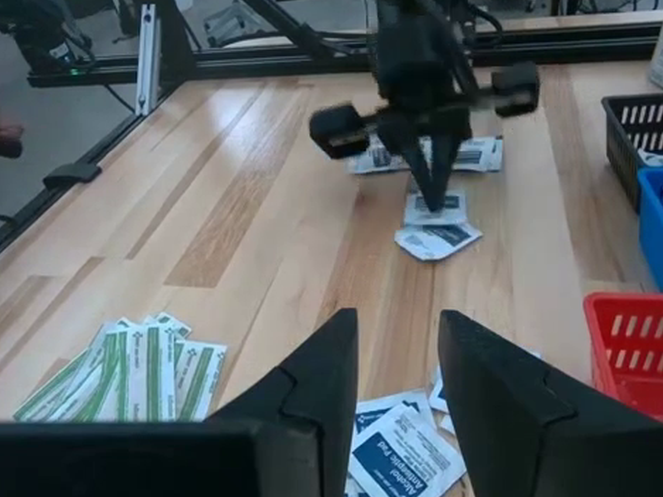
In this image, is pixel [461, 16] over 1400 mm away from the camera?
No.
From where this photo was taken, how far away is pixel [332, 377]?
7.1 cm.
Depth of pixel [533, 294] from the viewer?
30.0 cm.
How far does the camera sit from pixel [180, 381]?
28.9 cm.
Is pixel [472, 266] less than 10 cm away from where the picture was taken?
No.
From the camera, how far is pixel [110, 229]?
43.8 cm.
